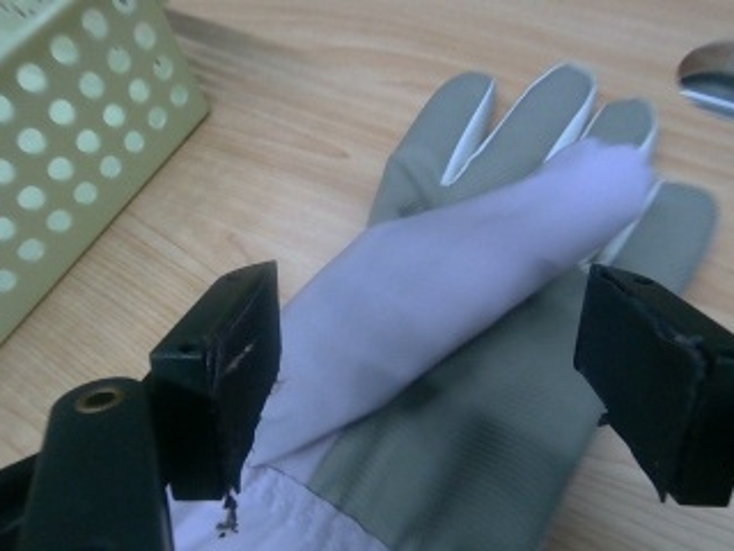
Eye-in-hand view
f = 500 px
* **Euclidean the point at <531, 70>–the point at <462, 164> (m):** 0.082
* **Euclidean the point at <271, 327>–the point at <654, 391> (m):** 0.068
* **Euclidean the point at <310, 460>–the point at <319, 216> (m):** 0.106
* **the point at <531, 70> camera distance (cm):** 23.1
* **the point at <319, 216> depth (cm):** 20.9
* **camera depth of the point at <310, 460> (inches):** 5.2
